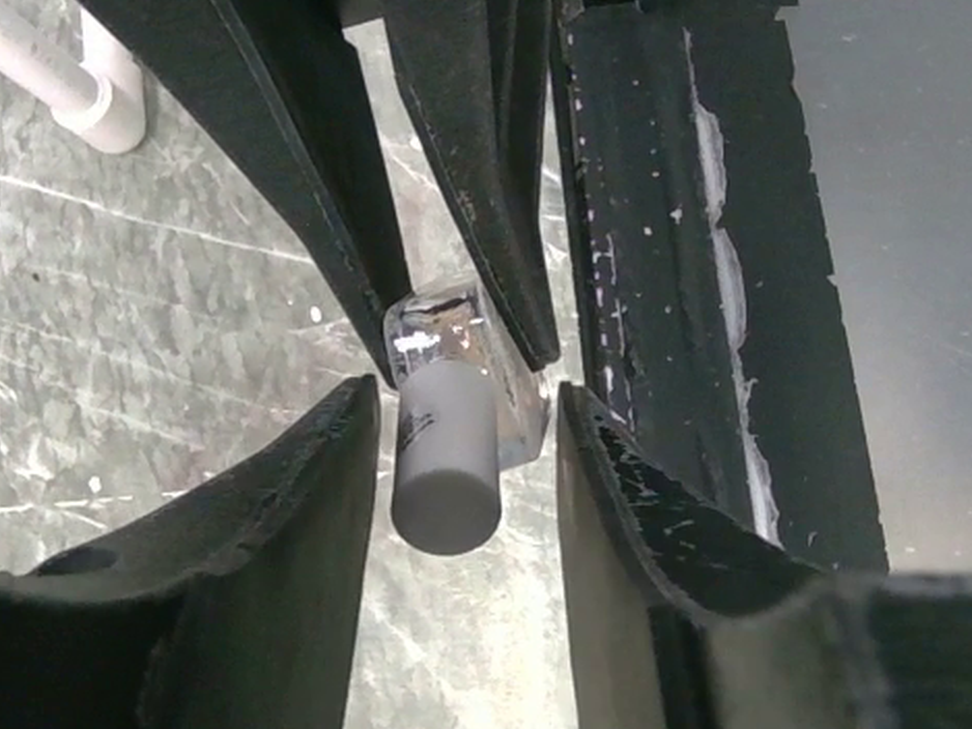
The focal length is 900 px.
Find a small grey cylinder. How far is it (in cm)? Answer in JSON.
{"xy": [450, 473], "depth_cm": 12.2}
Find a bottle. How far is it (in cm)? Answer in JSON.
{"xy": [473, 400], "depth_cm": 13.8}
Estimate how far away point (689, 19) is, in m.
0.47
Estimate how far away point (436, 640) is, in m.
0.42
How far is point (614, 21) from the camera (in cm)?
47.7
